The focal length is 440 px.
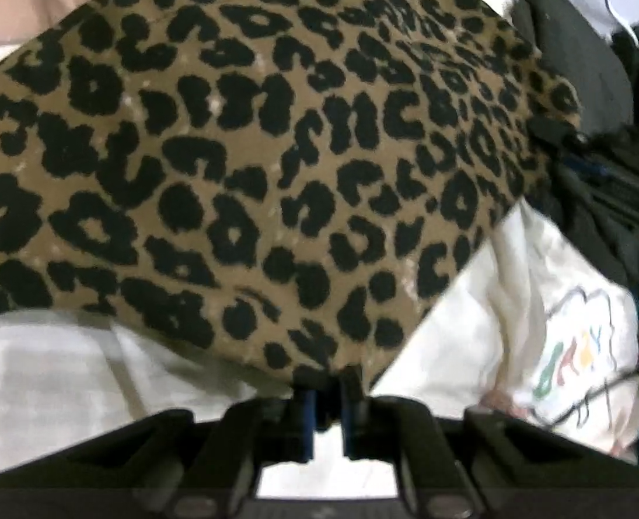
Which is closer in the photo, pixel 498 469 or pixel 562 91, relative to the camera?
pixel 498 469

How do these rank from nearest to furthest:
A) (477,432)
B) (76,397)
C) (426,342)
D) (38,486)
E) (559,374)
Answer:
1. (38,486)
2. (477,432)
3. (76,397)
4. (426,342)
5. (559,374)

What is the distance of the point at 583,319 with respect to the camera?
30.4 cm

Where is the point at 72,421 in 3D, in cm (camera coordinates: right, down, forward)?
(-8.8, 5.6, 12.7)

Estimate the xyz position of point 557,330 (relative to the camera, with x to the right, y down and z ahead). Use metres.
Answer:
(0.170, 0.050, 0.274)

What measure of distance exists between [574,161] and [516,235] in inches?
2.50

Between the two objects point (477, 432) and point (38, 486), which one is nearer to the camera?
point (38, 486)

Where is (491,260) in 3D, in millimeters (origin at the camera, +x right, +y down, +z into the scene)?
(105, 0, 249)

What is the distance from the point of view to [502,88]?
24.9cm

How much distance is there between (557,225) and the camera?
30.5 centimetres

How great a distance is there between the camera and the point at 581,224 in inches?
11.86

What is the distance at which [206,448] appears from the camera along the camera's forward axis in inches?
2.92

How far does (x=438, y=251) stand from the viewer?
0.205 meters

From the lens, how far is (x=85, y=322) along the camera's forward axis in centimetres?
13.6

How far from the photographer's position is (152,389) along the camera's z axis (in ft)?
0.470

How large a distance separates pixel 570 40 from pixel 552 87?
0.155 metres

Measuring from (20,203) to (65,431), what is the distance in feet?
0.270

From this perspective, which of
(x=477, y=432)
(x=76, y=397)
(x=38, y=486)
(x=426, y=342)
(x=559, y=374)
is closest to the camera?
(x=38, y=486)

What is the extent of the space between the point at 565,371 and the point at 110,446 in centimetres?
31.5

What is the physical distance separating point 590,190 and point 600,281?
11.6 cm

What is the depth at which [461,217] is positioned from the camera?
0.214 meters

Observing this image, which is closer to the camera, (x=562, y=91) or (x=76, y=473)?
(x=76, y=473)

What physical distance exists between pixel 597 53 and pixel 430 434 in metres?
0.467
